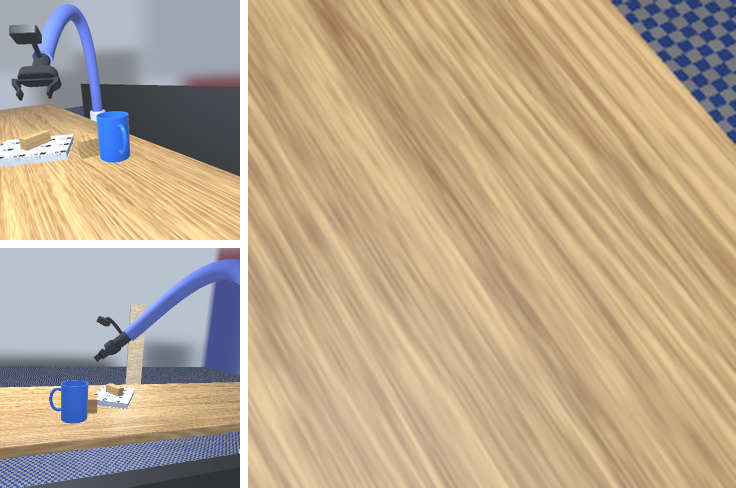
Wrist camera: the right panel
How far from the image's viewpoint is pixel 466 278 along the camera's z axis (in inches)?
13.57

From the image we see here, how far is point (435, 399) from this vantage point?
31.9 centimetres

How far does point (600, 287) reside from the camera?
0.349 meters

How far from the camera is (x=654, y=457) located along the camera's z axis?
31.7cm
